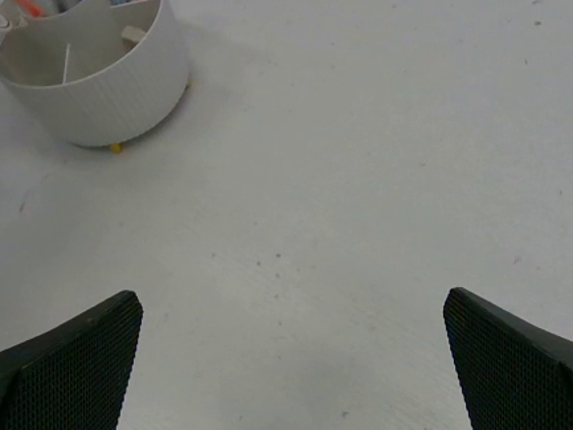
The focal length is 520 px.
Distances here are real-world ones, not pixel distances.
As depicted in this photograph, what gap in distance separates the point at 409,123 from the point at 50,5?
11.61 inches

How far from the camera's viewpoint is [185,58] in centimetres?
45.8

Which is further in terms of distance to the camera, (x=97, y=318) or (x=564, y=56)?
(x=564, y=56)

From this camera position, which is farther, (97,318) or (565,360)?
(97,318)

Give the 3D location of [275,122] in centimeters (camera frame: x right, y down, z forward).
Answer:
(-0.9, -7.9, 45.1)

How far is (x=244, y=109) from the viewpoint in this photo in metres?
0.464

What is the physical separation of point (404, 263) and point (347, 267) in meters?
0.041

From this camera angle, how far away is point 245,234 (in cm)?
40.3

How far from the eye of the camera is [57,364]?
9.9cm

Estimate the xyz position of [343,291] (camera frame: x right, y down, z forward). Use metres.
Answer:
(0.040, 0.055, 0.368)

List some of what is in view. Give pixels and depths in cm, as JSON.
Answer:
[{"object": "holder", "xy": [101, 70], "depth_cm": 41.3}]

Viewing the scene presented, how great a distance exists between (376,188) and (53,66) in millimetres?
269

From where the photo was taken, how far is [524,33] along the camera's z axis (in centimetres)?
45.6

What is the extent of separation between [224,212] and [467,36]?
26.8 centimetres

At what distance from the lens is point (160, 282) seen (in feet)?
1.293

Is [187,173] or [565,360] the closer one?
[565,360]

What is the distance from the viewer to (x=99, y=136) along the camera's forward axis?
0.434 meters

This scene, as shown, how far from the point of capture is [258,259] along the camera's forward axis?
1.282ft
